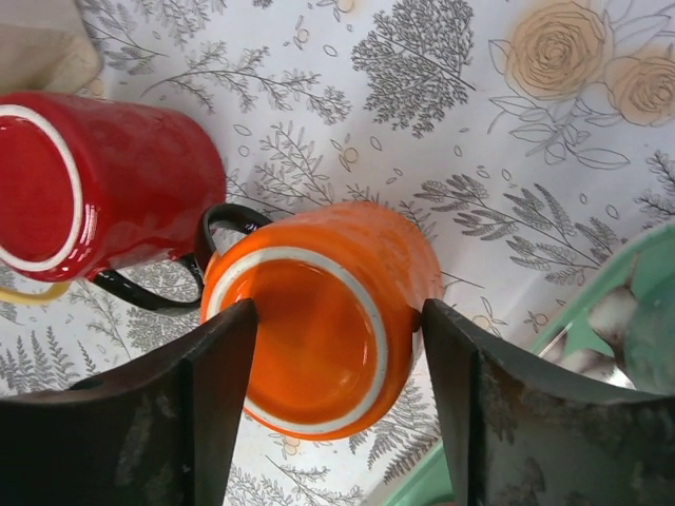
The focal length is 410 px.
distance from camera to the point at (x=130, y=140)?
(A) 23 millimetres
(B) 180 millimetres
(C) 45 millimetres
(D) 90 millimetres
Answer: (B)
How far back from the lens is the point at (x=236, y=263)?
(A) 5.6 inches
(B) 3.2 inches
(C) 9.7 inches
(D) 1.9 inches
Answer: (A)
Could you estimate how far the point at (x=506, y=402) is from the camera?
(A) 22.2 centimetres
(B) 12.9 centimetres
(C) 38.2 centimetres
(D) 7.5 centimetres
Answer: (D)
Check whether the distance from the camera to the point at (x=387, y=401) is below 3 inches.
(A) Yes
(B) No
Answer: (B)
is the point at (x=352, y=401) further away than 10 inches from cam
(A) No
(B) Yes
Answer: (A)
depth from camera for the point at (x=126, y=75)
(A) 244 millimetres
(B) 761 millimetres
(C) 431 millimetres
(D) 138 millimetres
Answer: (A)
